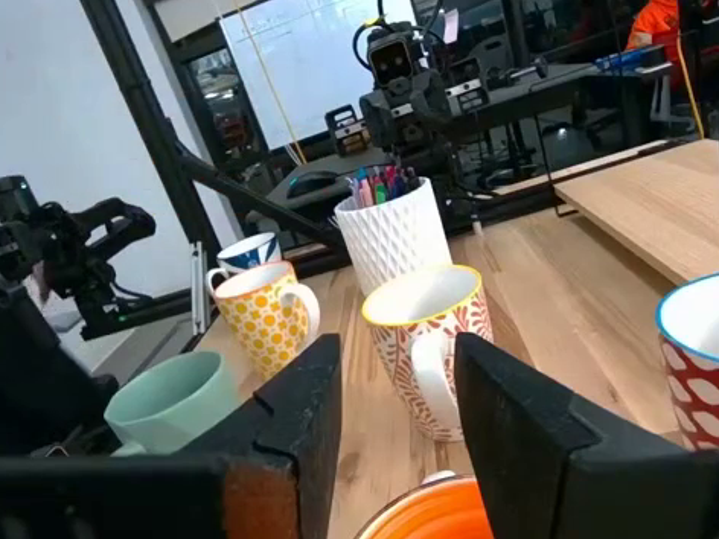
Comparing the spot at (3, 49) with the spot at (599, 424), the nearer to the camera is the spot at (599, 424).
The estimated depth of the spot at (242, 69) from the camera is 3206 millimeters.
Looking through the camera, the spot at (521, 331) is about 451 millimeters away.
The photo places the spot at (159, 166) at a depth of 741 millimeters.
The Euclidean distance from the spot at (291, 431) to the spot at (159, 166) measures 759 millimeters.
